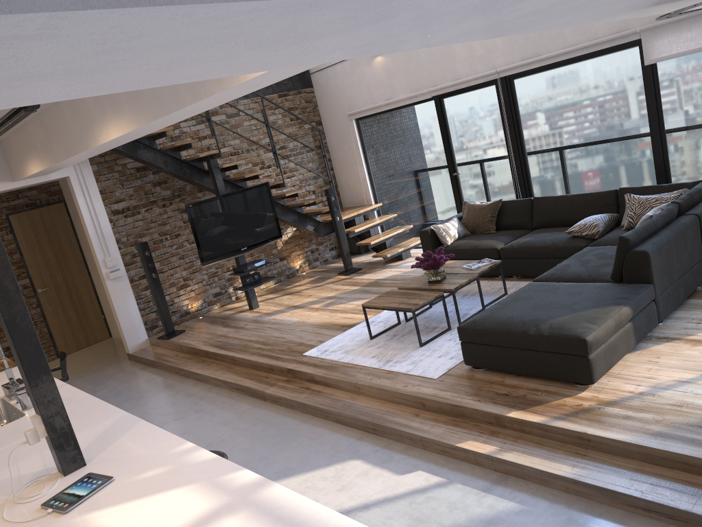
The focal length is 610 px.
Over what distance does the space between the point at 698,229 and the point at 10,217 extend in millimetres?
8147

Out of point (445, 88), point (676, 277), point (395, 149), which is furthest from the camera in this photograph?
point (395, 149)

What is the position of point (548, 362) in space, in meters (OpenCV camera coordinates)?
(1.27, 0.58, 3.91)

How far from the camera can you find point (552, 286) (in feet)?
15.3

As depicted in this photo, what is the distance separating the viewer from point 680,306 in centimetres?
464

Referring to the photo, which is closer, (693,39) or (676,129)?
(693,39)

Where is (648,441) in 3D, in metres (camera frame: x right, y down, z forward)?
(1.51, 0.86, 3.10)

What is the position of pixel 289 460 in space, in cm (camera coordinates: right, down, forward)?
(-43, 130, 422)

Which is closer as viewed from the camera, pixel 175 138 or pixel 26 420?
pixel 26 420

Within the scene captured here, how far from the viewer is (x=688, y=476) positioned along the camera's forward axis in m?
2.92

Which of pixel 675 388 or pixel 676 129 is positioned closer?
pixel 675 388

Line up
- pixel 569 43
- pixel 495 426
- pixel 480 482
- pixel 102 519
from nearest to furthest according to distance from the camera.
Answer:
pixel 102 519 → pixel 480 482 → pixel 495 426 → pixel 569 43

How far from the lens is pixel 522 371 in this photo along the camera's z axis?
4.09 meters

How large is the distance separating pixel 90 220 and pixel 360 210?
3682 millimetres

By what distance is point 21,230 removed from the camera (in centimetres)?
834

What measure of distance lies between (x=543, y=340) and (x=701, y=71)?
3548 mm

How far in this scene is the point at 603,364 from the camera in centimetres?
379

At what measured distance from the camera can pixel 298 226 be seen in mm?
8662

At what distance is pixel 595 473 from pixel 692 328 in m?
1.70

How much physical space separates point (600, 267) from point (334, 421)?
7.89 feet

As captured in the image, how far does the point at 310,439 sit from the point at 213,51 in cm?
370

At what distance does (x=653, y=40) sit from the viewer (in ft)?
18.9

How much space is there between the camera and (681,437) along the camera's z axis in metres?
3.06
